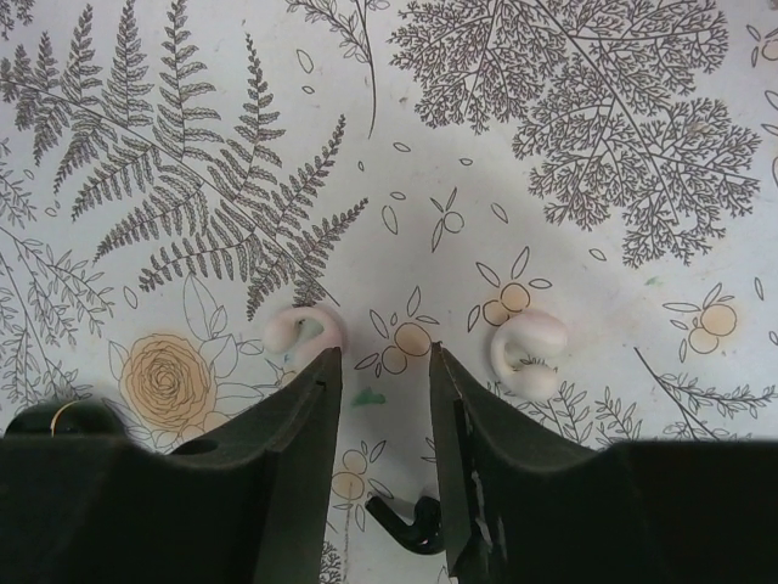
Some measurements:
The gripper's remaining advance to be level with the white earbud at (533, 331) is 7 millimeters.
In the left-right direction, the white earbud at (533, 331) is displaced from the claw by 46 millimeters right.
